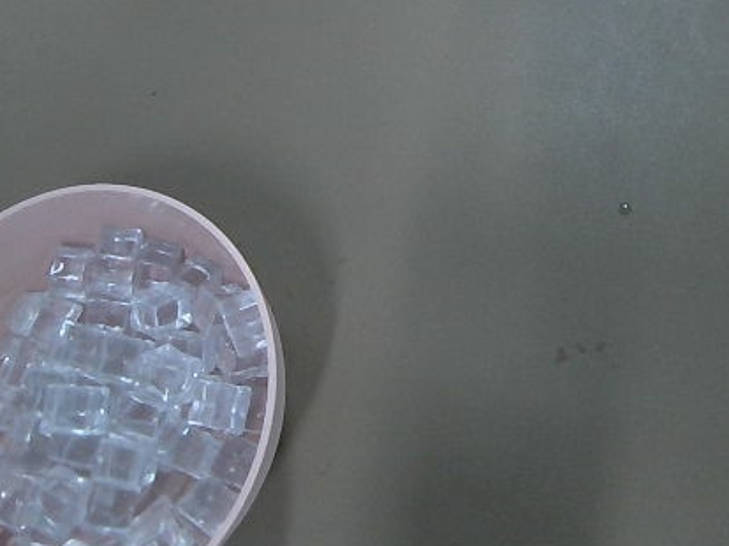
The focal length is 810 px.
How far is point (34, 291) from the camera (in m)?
0.444
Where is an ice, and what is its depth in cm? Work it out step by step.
Location: (219, 404)
Edge pixels: (190, 397), (246, 411)
Size in pixels = √((246 − 190)² + (411 − 397)²) = 58 px
Physical size ≈ 2.9 cm
Distance from the camera = focal length × physical size ÷ size in pixels = 810 × 2.9 ÷ 58 = 40.5 cm
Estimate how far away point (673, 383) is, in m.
0.417
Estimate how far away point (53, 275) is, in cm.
43.3
